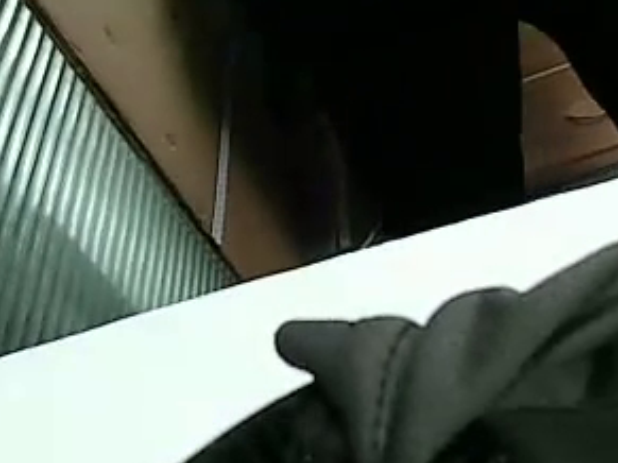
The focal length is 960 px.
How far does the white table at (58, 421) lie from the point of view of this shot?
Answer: 56.2 centimetres
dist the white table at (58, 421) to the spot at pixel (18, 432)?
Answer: 2.5 centimetres
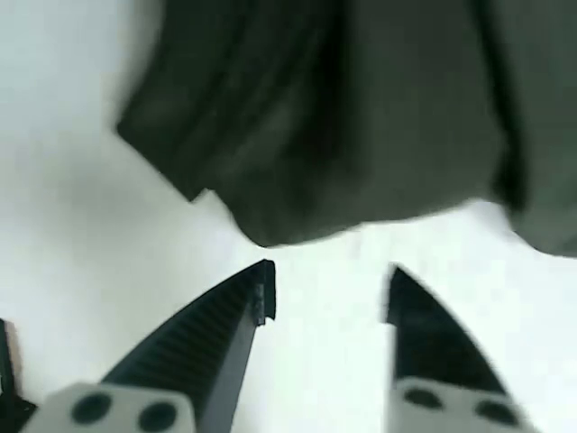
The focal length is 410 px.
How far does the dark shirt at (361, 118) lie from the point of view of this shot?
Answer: 14.8 centimetres
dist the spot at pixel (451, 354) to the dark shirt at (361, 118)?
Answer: 8.7 centimetres
